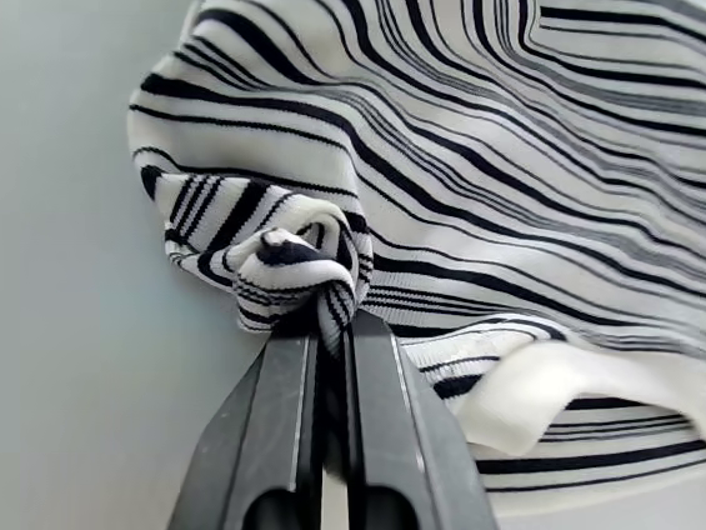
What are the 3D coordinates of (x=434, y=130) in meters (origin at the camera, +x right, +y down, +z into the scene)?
(0.028, -0.046, 0.138)

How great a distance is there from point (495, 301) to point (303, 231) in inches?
2.82

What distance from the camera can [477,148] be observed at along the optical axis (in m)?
0.14

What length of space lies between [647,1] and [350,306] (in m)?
0.20

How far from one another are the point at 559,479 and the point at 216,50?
0.519 ft

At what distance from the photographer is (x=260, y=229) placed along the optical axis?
0.09m

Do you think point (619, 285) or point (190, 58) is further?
point (619, 285)

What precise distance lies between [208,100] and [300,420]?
0.286ft

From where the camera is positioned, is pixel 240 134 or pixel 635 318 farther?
pixel 635 318

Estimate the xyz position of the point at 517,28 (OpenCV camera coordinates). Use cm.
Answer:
(6.5, -9.3, 16.0)

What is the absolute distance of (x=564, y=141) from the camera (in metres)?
0.16

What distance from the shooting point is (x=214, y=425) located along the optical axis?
0.06 m

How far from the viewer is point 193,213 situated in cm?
9.0

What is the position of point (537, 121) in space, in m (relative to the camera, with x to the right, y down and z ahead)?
(0.073, -0.056, 0.160)

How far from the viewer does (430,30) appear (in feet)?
0.47

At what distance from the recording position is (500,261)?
0.437ft

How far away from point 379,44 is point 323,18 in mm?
22

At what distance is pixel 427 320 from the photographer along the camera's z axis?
11.6 cm

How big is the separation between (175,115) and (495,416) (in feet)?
0.38

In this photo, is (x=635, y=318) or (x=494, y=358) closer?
(x=494, y=358)

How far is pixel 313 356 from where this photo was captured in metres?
0.07
